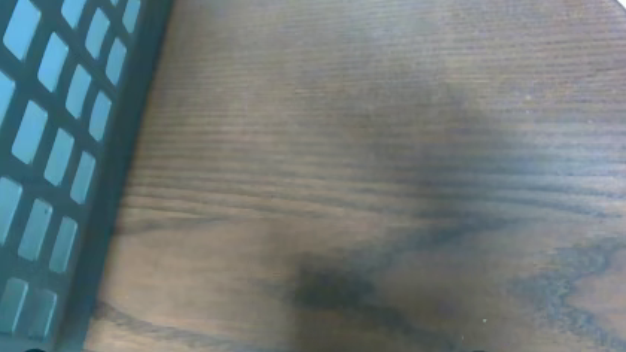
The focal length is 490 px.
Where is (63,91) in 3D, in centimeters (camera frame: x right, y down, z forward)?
(-11.0, -3.8, 20.4)

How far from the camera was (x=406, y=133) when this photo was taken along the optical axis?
0.26m

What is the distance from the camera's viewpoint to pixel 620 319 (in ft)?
0.69

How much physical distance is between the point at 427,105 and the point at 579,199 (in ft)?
0.27

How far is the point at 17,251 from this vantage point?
7.02 inches

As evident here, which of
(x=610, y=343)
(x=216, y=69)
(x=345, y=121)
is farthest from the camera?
(x=216, y=69)

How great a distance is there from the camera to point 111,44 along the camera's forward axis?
244 mm

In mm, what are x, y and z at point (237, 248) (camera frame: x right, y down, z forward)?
(-40, 38, 249)

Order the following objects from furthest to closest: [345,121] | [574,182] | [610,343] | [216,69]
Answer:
[216,69], [345,121], [574,182], [610,343]

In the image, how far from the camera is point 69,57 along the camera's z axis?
0.682 ft

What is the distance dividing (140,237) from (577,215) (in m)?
0.22

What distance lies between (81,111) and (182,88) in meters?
0.09

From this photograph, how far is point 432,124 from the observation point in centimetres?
26.1

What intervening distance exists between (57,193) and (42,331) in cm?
6.2

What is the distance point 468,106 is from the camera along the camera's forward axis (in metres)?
0.26

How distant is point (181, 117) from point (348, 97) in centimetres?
10.1

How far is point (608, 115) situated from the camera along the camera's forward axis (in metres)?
0.25

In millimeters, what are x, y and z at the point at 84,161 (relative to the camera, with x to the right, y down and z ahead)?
(-110, -7, 222)

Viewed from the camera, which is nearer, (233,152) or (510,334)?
(510,334)

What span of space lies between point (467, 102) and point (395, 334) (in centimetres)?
12.5

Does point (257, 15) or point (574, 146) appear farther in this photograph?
point (257, 15)

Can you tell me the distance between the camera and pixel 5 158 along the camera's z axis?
0.554 ft
